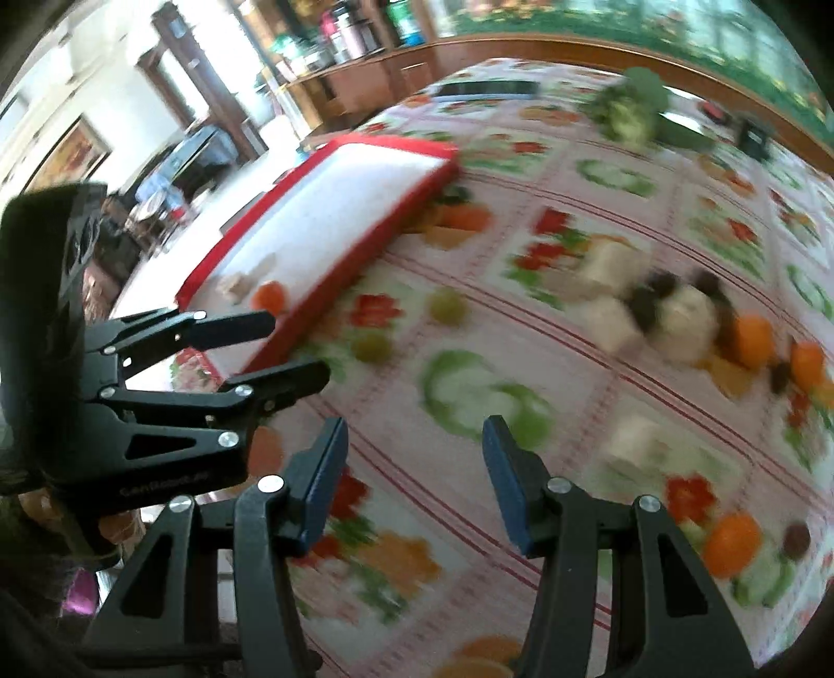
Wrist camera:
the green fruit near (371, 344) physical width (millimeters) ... 28
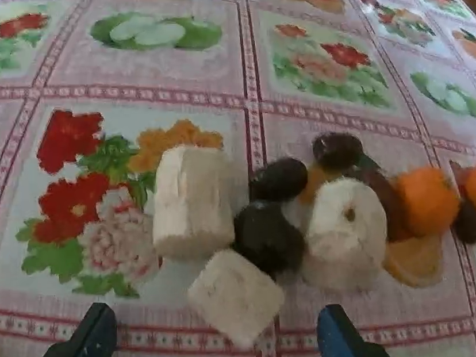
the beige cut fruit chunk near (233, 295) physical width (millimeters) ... 27
